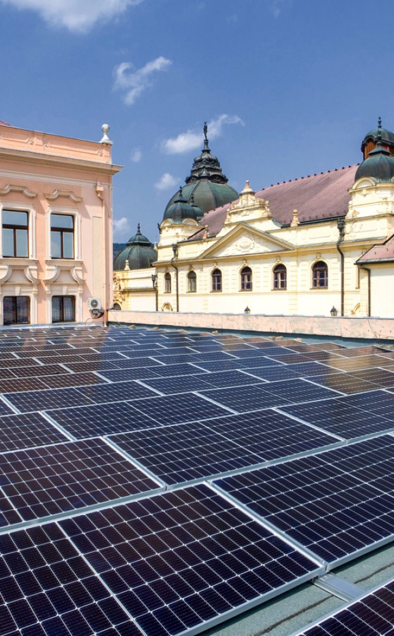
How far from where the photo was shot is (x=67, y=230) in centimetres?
2845

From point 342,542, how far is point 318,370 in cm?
770

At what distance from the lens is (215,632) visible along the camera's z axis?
3359 millimetres

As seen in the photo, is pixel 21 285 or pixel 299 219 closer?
pixel 21 285

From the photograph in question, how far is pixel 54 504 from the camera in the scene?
184 inches

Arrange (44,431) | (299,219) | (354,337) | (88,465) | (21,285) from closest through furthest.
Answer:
(88,465)
(44,431)
(354,337)
(21,285)
(299,219)

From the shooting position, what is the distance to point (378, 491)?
534 centimetres

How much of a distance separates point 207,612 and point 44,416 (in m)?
4.68

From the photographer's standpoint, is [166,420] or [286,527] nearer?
[286,527]

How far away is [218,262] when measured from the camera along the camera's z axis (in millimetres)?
54906

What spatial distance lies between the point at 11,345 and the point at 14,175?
14.4 metres

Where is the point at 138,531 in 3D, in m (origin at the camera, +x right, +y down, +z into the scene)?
(-0.49, 1.81, 4.30)

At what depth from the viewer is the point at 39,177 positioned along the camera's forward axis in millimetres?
27062

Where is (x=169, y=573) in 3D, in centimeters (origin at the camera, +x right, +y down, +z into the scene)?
(-20, 188, 375)

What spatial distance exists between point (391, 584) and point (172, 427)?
3776 millimetres

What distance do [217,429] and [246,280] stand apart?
4565 centimetres

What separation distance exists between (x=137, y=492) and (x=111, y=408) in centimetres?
315

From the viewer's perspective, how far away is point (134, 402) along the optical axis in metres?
8.51

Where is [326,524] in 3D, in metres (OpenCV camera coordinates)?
(1.18, 1.87, 4.62)

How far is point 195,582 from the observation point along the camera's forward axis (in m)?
3.67

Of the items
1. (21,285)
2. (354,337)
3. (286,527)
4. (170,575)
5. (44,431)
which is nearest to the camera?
(170,575)

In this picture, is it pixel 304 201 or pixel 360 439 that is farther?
pixel 304 201

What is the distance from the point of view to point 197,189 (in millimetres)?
73812
